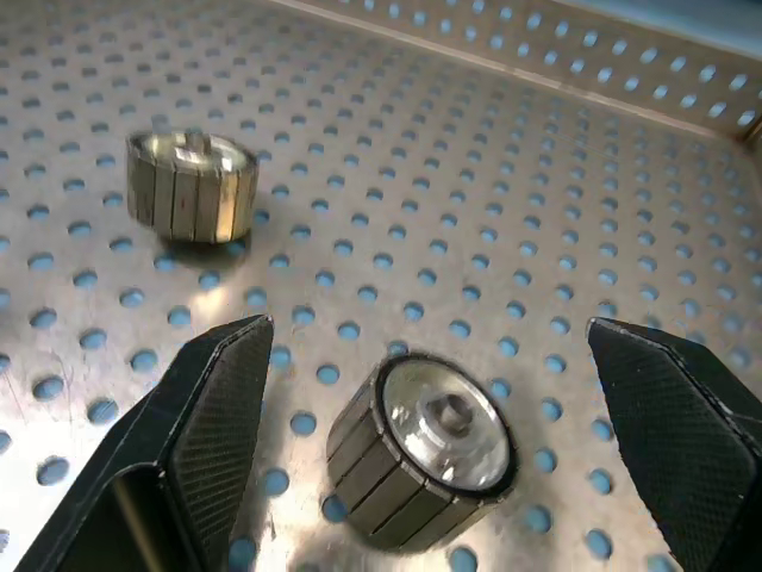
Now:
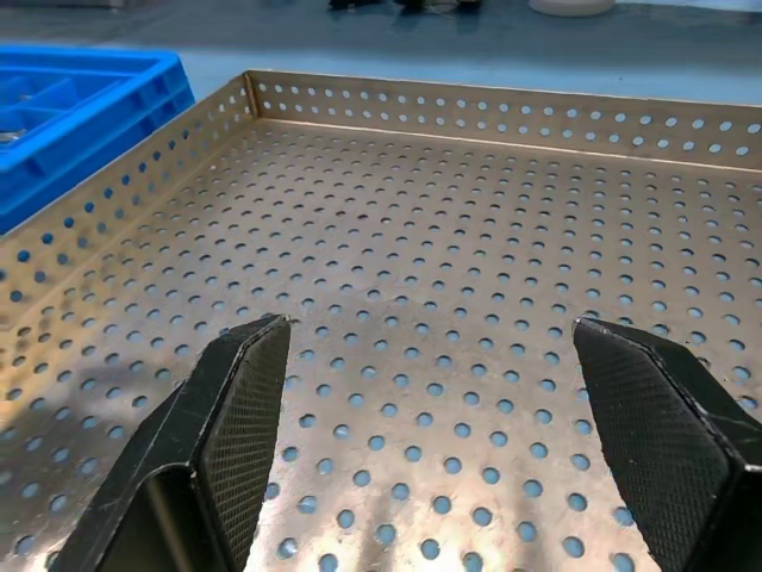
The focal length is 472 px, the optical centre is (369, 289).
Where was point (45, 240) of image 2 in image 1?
out of view
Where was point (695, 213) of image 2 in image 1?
[621, 166]
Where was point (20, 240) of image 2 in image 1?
out of view
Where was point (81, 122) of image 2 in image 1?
out of view
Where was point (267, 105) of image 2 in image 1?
out of view
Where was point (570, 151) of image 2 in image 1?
[494, 73]
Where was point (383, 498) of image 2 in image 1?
hidden
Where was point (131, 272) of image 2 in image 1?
out of view
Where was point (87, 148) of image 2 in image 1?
out of view
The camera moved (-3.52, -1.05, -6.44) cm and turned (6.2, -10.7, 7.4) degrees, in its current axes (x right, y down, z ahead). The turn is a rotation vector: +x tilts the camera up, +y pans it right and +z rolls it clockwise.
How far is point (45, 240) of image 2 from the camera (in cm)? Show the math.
Same point in image 1: out of view, so can't triangulate
Depth ≈ 25.6 cm
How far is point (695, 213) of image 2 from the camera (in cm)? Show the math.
Same point in image 1: (621, 166)
Lens distortion: too large to triangulate
Depth ≈ 27.0 cm
